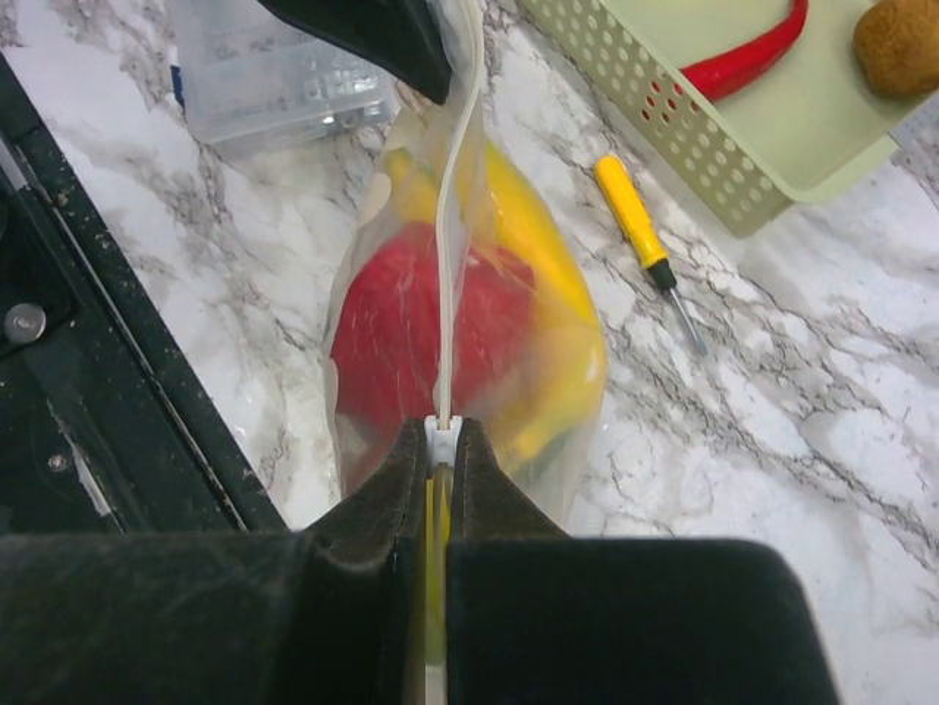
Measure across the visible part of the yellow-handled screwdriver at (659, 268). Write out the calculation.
Real size ≈ 14.5 cm
Edges: (603, 159), (703, 354)
Size in pixels = √((703 − 603)² + (354 − 159)²) = 219 px
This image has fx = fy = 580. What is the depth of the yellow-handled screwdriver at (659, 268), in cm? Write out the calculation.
Distance = focal length × real size / size in pixels = 580 × 14.5 / 219 = 38.4 cm
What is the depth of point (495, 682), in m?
0.029
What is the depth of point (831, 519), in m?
0.354
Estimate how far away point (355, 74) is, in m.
0.386
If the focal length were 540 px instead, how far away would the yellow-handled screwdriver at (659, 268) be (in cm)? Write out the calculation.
Distance = focal length × real size / size in pixels = 540 × 14.5 / 219 = 35.8 cm
